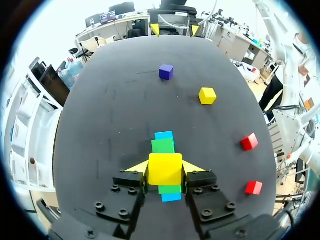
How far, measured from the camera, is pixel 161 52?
350mm

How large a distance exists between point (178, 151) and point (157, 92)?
0.15 m

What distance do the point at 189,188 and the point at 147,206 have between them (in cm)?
14.4

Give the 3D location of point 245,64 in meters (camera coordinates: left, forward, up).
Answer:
(-1.613, 1.406, 1.168)

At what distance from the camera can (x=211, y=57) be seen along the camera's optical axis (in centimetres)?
35.6

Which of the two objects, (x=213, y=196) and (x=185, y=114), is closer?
(x=213, y=196)

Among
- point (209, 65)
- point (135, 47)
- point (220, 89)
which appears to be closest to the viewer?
point (220, 89)

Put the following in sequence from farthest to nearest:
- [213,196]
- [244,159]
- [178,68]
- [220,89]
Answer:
[178,68] → [220,89] → [244,159] → [213,196]

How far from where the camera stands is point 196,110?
0.784 feet

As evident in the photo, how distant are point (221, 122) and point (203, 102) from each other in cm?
6.6

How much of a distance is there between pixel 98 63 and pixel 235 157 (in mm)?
571

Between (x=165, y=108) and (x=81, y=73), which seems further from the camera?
(x=81, y=73)

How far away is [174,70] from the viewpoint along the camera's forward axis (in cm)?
30.0

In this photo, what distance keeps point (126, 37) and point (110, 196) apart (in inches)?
117.13

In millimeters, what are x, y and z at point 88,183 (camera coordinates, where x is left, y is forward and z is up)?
(167, 155, -135)

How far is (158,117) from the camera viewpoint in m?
0.23

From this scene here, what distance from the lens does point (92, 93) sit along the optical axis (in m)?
0.26

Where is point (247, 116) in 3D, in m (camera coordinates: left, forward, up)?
(-0.242, 0.240, 0.018)

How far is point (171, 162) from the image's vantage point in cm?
9.1

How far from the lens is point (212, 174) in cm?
7.0

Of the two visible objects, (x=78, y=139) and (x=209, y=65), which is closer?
(x=78, y=139)

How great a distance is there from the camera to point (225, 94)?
268 mm

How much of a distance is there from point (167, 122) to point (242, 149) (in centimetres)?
19.6
